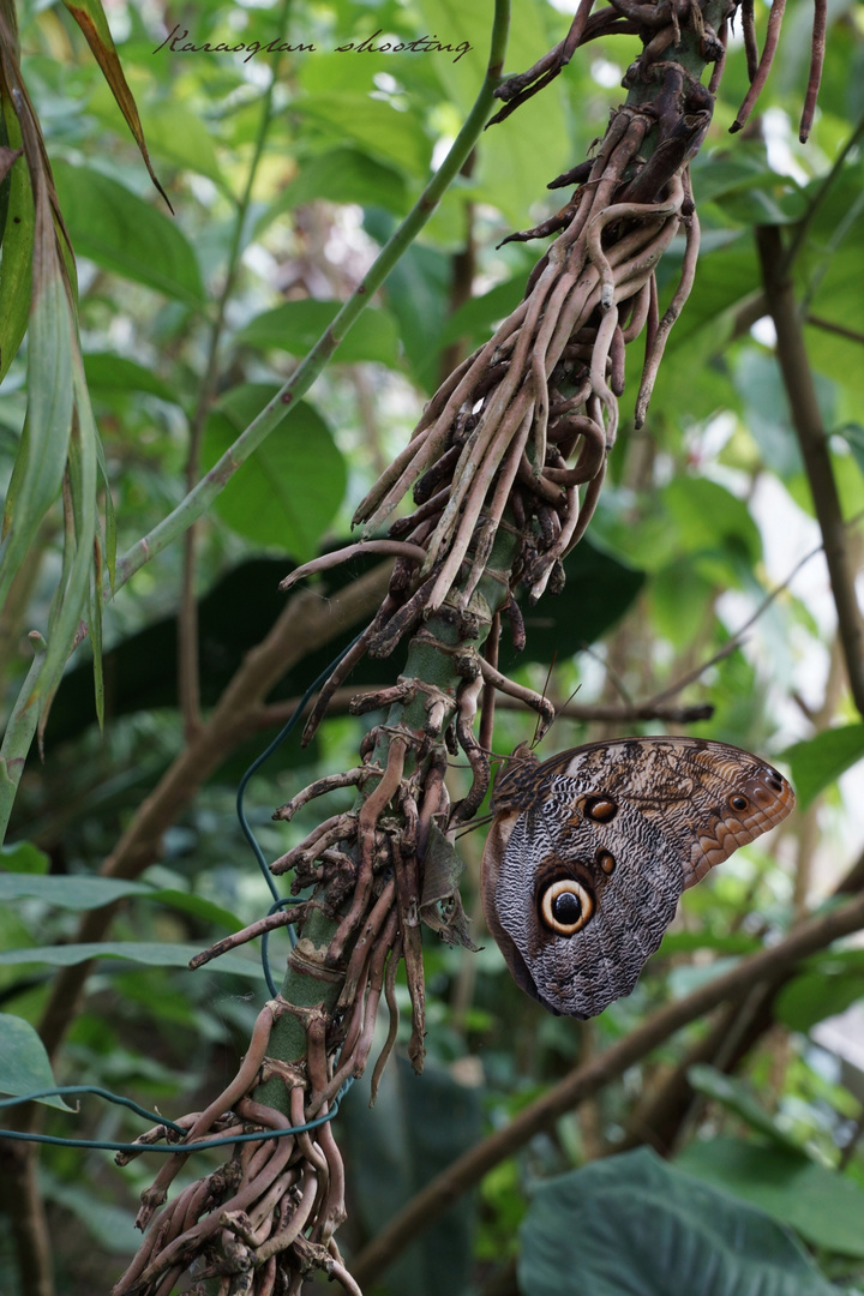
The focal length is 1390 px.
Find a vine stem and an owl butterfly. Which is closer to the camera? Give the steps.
Vine stem: pixel (333, 333), depth ≈ 51.5 cm
Owl butterfly: pixel (612, 855), depth ≈ 44.7 cm
Compare the depths: 44.7 < 51.5
Closer: owl butterfly
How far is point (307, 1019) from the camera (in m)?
0.42
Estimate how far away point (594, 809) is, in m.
0.45
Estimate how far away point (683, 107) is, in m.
0.45
